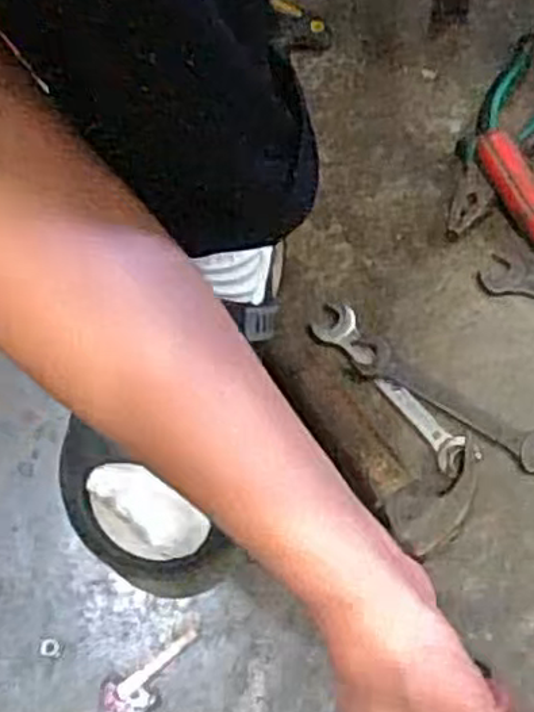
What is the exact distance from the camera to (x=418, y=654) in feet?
1.14

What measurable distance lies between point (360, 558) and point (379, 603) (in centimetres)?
1.9

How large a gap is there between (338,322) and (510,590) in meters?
0.21

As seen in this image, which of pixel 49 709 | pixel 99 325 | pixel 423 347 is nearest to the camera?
pixel 99 325

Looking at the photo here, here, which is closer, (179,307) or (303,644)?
(179,307)

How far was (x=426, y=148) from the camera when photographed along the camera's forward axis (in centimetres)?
66.4

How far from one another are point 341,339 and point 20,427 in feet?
0.72

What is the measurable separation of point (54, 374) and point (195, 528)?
19.7cm

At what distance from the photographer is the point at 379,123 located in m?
0.69

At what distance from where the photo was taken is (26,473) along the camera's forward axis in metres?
0.59

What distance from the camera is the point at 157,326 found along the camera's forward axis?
1.122 ft

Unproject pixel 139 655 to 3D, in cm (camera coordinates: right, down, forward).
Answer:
(-7.5, 17.7, 52.6)

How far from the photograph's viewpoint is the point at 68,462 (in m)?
0.55

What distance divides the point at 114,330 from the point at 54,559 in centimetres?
27.6

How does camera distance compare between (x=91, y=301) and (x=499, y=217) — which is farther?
(x=499, y=217)

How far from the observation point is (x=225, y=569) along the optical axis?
539 millimetres

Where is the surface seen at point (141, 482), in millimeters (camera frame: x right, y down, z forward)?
(-72, 74, 521)

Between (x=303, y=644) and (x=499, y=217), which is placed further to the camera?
(x=499, y=217)

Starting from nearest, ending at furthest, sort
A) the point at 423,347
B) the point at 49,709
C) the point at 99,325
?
1. the point at 99,325
2. the point at 49,709
3. the point at 423,347

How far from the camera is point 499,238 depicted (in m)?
0.62

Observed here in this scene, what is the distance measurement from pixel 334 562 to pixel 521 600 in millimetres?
216

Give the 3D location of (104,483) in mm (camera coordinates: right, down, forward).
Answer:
(-94, 75, 527)

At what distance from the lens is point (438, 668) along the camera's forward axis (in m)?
0.35
